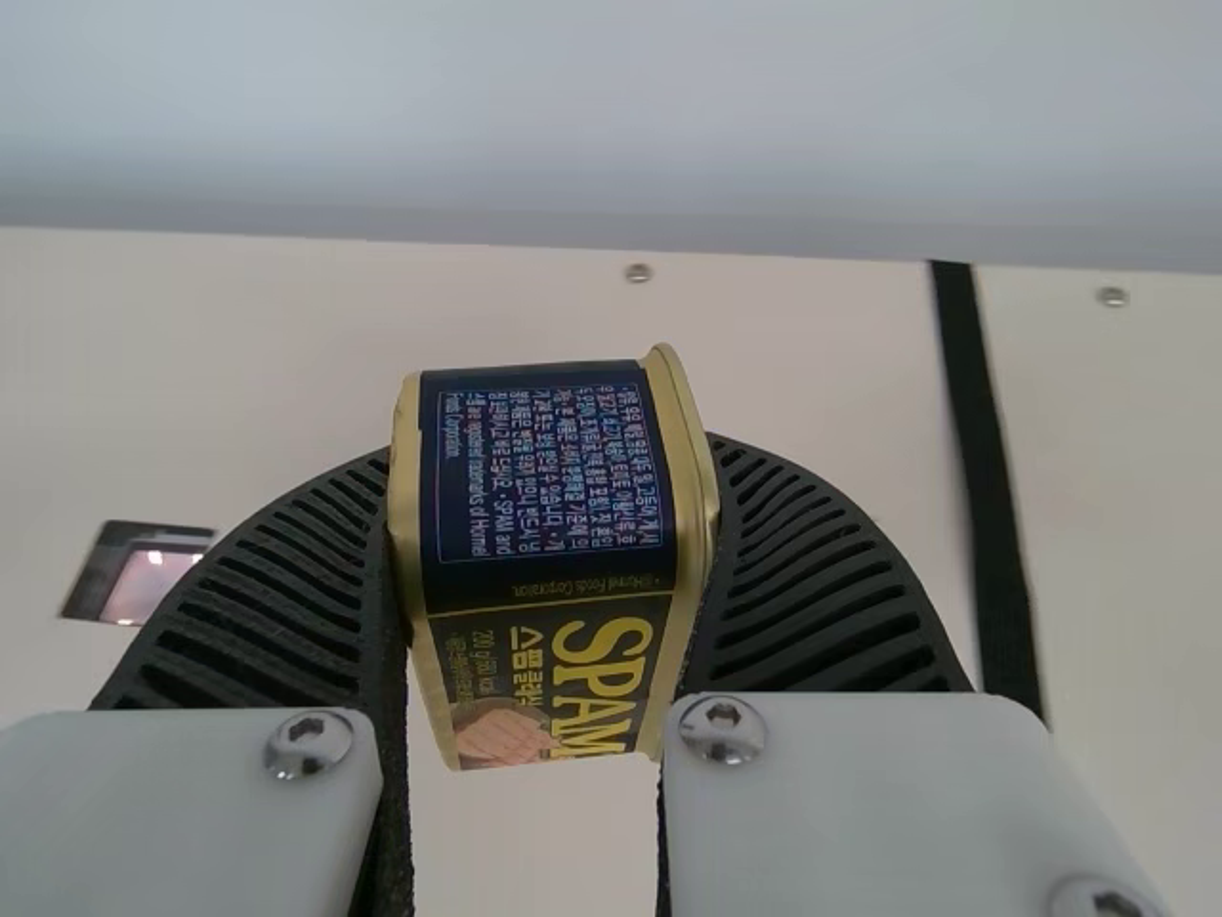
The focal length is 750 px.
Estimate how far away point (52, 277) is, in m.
0.468
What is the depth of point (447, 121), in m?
0.448
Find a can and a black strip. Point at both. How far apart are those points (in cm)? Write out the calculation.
Can: pixel (554, 478), depth ≈ 10.8 cm
Black strip: pixel (988, 497), depth ≈ 34.9 cm
Gap across the image ≈ 18.5 cm
Depth gap = 34.9 - 10.8 = 24.1 cm
Total distance = sqrt(gap across the image^2 + depth gap^2) = sqrt(18.5^2 + 24.1^2) = 30.4 cm
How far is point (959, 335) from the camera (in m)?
0.397
